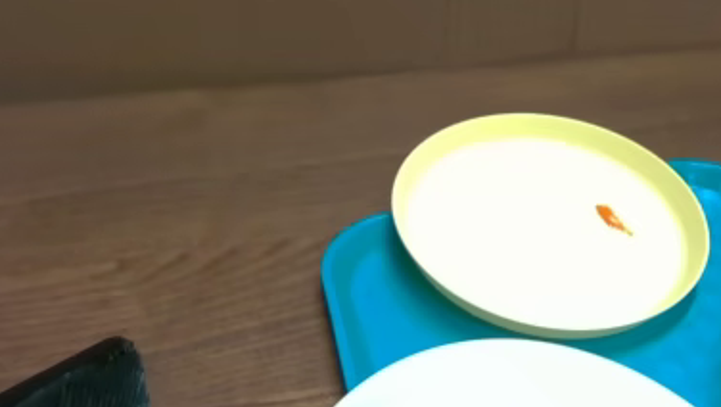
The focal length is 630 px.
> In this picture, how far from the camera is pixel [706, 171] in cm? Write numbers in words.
Forty-one centimetres.
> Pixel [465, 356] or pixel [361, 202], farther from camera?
Pixel [361, 202].
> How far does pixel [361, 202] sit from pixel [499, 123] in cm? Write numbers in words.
Eleven centimetres.
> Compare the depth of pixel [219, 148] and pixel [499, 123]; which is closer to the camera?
Pixel [499, 123].
